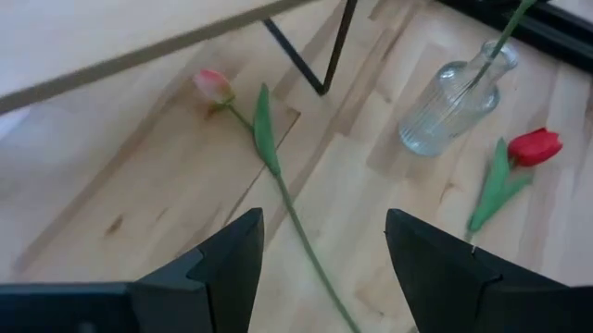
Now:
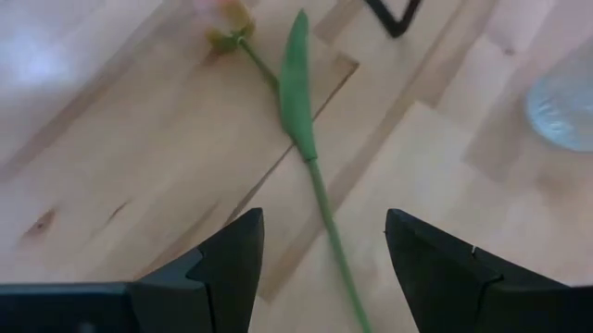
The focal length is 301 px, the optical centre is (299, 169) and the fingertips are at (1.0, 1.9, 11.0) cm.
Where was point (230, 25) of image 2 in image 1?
[220, 97]
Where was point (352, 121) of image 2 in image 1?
[299, 148]
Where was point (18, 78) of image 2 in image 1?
[84, 135]
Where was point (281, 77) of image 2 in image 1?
[254, 125]
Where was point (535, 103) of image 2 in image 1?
[402, 129]
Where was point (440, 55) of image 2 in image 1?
[349, 105]
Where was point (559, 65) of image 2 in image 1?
[410, 109]
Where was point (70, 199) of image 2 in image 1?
[133, 208]
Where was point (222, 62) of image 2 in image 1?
[216, 117]
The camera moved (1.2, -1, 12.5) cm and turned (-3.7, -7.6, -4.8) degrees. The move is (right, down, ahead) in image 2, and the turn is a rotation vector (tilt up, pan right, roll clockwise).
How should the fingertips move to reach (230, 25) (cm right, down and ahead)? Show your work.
Same point in image 1: (220, 97)
Lens distortion: small
With the camera's turn undone = (220, 97) rotated by (3.7, 7.6, 4.8) degrees = (267, 73)
Shift in y = 73 - 25 = 48 px
Pixels from centre = 73 - 169 = -96 px
Depth = (focal length * move down - pixels from centre * move ahead) / shift = (301 * (-1) - (-96) * 12.5) / 48 = (-301 - (-1200)) / 48 = 899 / 48 = 18.7 cm
Right of the camera = (x - centre x) * depth / focal length = (230 - 299) * 18.7 / 301 = -4.3 cm
Down from the camera = (y - centre y) * depth / focal length = (25 - 169) * 18.7 / 301 = -8.9 cm
Offset = (right, down, depth) - fingertips = (-4.3, -8.9, 18.7) - (1.0, 1.9, 11.0) = (-5.3, -10.8, 7.7) cm
Between the fingers? no
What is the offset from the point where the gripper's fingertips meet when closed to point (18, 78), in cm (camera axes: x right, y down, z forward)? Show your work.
Same point in image 1: (84, 135)
Lens distortion: small
With the camera's turn undone = (84, 135) rotated by (3.7, 7.6, 4.8) degrees = (141, 103)
Shift in x = 141 - 18 = 123 px
Pixels from centre = 141 - 299 = -158 px
Depth = (focal length * move right - pixels from centre * move ahead) / shift = (301 * 1.2 - (-158) * 12.5) / 123 = (361.2 - (-1975)) / 123 = 2336.2 / 123 = 19.0 cm
Right of the camera: about -18.0 cm
Down from the camera: about -5.8 cm
Offset = (right, down, depth) - fingertips = (-18.0, -5.8, 19.0) - (1.0, 1.9, 11.0) = (-19.0, -7.7, 8.0) cm
Between the fingers? no
